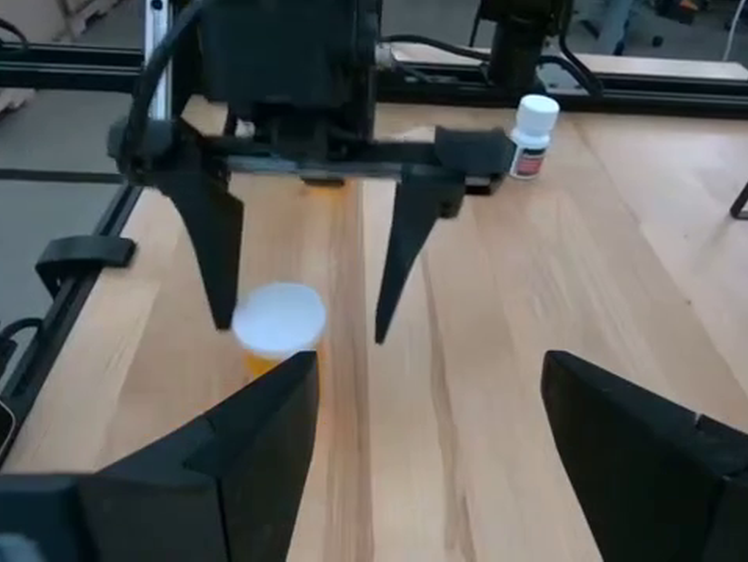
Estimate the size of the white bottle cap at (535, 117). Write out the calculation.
Actual size ≈ 3.5 cm
Endpoints: (531, 135), (542, 96)
Size in pixels = √((542 - 531)² + (135 - 96)²) = 41 px
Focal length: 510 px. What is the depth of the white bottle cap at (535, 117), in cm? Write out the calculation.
Distance from the camera = focal length × actual size / size in pixels = 510 × 3.5 / 41 = 43.5 cm
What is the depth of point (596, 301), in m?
0.359
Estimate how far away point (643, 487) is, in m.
0.071
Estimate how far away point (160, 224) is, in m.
0.387
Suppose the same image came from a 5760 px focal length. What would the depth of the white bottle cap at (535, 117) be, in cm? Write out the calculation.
Distance from the camera = focal length × actual size / size in pixels = 5760 × 3.5 / 41 = 491.7 cm
